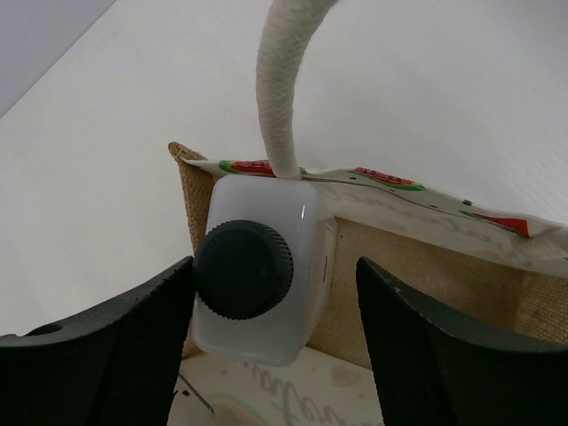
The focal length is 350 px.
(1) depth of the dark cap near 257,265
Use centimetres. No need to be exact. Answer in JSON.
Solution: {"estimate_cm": 12}
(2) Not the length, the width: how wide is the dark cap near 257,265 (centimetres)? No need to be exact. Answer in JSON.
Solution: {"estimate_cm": 4}
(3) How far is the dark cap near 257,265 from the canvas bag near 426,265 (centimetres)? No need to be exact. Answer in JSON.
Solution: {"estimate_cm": 20}
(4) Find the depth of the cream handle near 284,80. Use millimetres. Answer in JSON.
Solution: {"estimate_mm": 86}
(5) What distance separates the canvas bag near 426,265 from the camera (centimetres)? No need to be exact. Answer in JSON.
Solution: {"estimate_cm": 27}
